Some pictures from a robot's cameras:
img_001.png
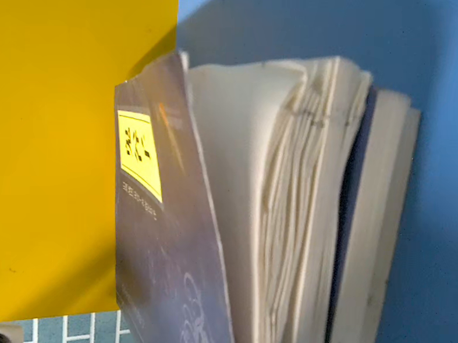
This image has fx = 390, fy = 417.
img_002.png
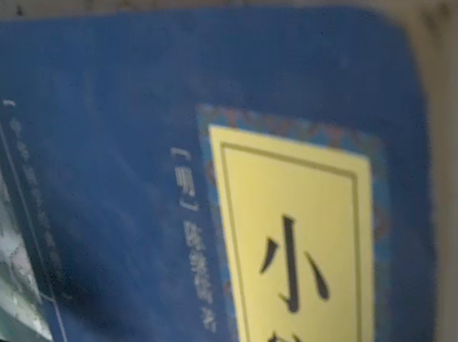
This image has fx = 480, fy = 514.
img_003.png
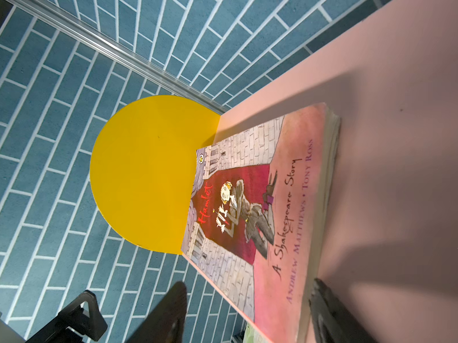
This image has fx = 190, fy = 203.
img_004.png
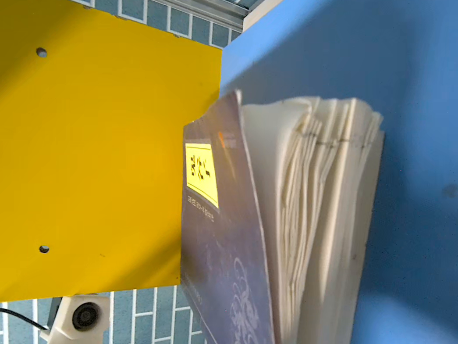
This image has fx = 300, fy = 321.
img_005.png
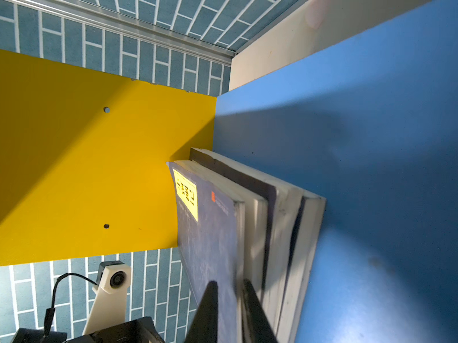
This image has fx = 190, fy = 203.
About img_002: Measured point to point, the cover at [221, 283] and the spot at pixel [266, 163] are 23 millimetres apart.
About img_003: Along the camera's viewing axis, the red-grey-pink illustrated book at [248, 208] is 157 millimetres out.
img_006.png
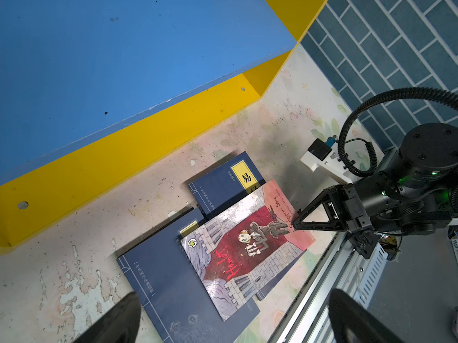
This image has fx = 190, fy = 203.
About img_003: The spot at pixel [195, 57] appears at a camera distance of 509 millimetres.
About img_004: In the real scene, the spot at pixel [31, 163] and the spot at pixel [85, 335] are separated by 127 millimetres, point to point.
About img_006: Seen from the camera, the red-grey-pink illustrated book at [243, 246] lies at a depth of 315 millimetres.
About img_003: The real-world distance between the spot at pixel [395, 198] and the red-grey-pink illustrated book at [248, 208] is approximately 98 millimetres.
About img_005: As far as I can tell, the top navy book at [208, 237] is 132 millimetres from the camera.
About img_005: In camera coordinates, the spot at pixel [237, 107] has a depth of 204 millimetres.
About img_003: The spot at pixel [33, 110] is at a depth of 493 millimetres.
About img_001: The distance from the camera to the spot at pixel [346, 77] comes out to 84 millimetres.
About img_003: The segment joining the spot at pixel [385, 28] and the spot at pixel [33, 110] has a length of 662 millimetres.
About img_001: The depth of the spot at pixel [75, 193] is 241 millimetres.
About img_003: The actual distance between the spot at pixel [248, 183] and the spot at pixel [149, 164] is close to 147 millimetres.
